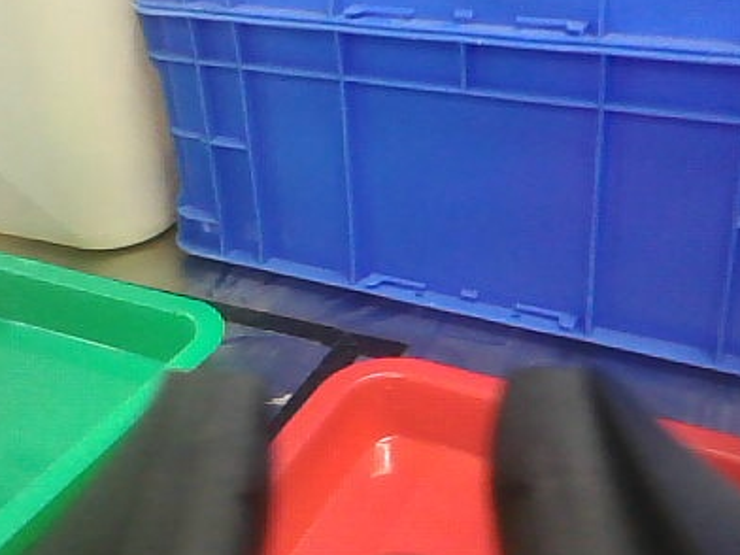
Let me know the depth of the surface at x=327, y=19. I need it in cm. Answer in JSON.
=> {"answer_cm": 47}
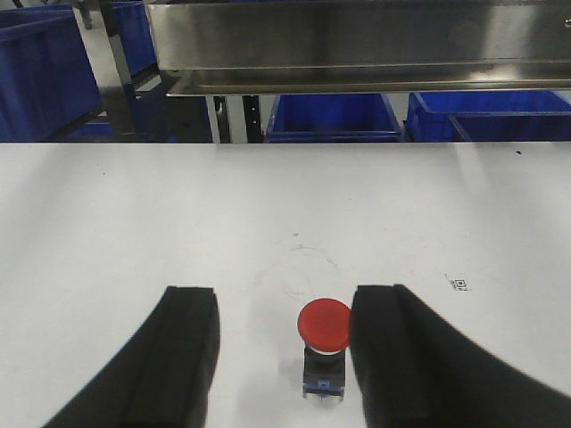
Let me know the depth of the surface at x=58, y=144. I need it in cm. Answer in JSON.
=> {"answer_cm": 58}
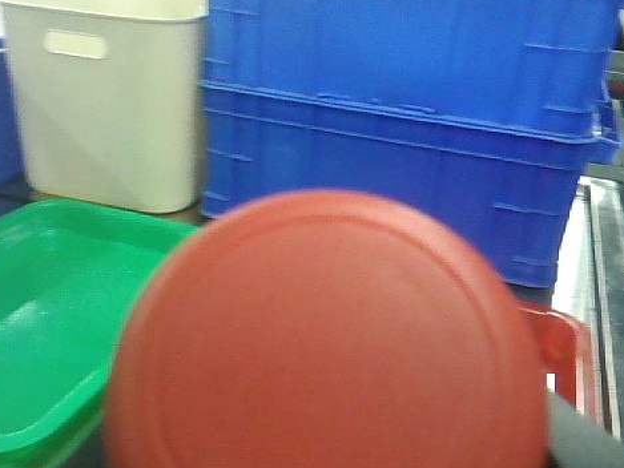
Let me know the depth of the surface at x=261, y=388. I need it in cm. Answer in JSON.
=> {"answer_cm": 7}
